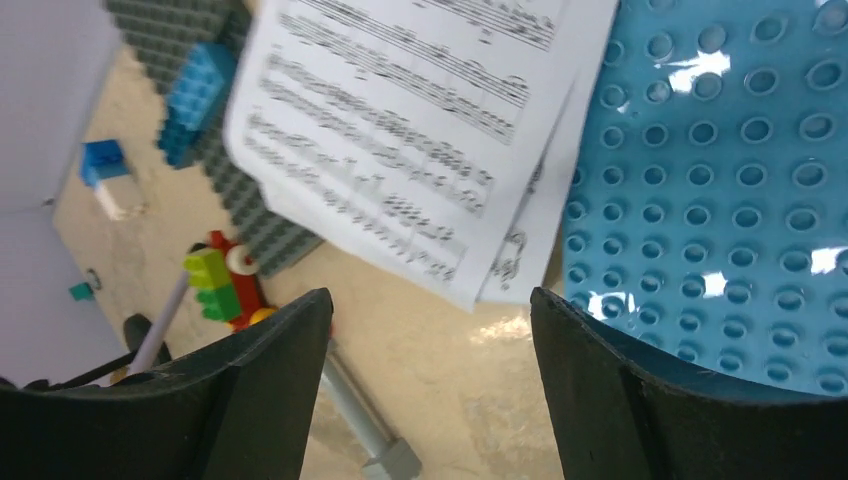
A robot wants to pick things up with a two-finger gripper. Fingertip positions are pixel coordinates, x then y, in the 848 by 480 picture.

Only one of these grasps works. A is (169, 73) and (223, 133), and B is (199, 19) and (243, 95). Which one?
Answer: A

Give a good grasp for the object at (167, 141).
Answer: [[173, 81], [209, 143]]

